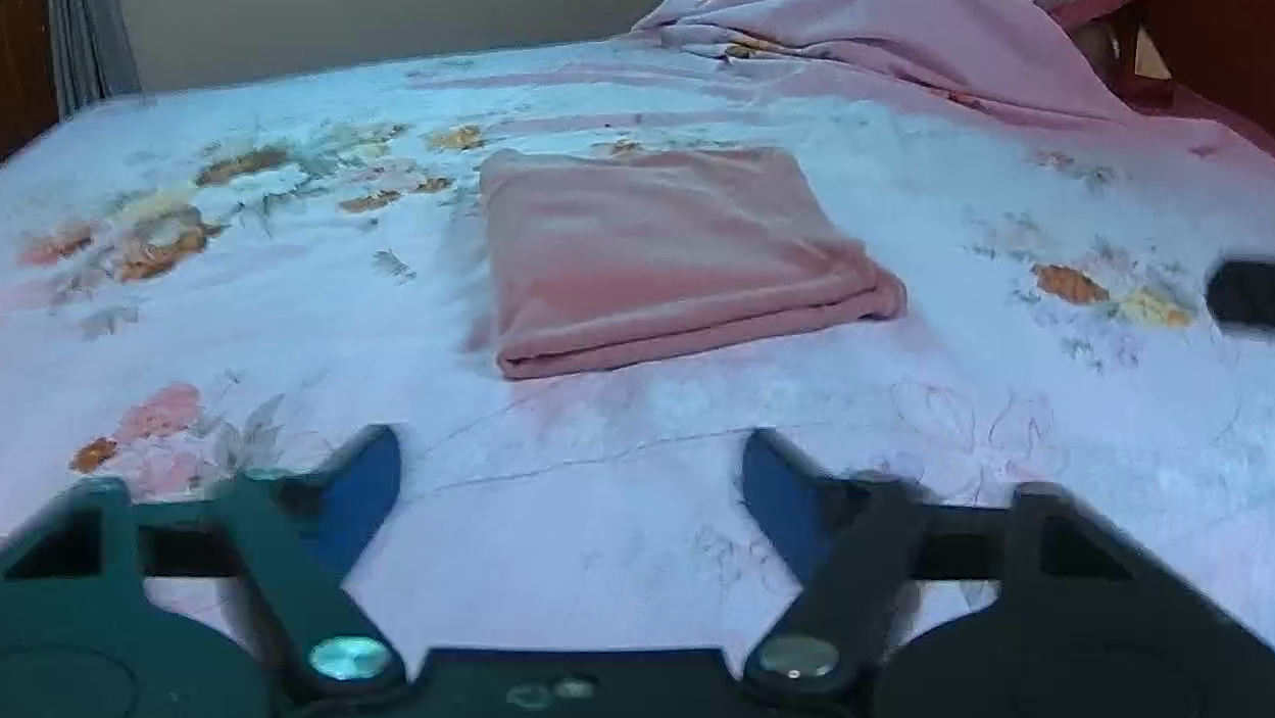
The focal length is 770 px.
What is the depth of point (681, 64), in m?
1.146
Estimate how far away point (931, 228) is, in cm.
58.0
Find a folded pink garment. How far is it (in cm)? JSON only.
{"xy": [669, 252], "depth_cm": 49.6}
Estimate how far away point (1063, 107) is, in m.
0.852
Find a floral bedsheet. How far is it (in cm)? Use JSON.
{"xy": [260, 303], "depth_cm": 53.3}
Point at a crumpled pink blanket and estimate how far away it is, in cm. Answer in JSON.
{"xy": [883, 17], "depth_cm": 93.4}
